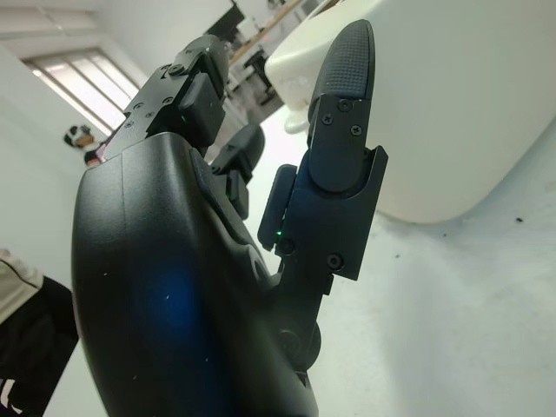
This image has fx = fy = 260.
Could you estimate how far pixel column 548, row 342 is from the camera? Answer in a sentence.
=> The photo places pixel column 548, row 342 at a depth of 10.8 centimeters.
